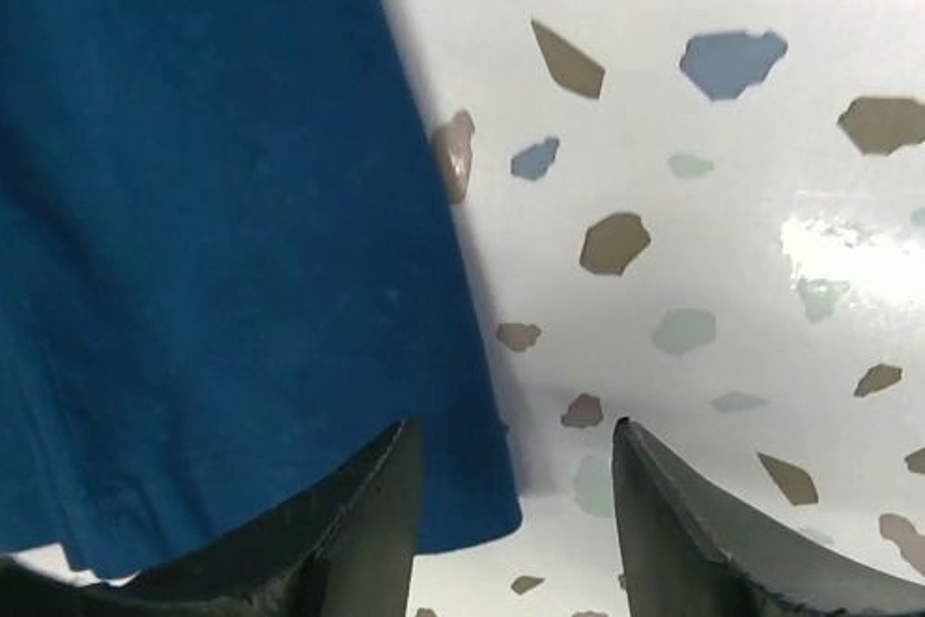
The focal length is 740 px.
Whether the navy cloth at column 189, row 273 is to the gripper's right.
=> no
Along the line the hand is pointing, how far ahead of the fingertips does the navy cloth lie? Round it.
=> Close to 4 cm.
